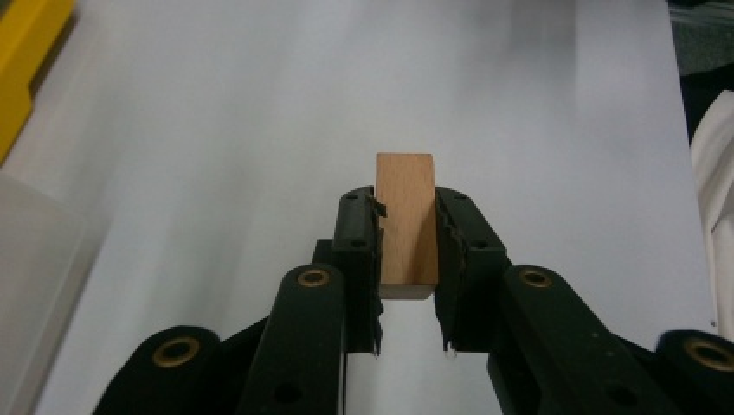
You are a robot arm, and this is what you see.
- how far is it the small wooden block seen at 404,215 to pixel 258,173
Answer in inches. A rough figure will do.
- Around 5in, point to point.
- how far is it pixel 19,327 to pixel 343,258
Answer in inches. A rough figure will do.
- Around 7in, point to point.
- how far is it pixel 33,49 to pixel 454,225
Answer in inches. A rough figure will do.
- Around 10in, point to point.
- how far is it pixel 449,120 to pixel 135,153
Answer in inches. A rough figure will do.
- Around 6in, point to point.
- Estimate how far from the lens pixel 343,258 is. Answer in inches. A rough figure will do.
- It's 3in away.
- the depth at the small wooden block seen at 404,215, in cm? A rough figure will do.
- Around 9cm.
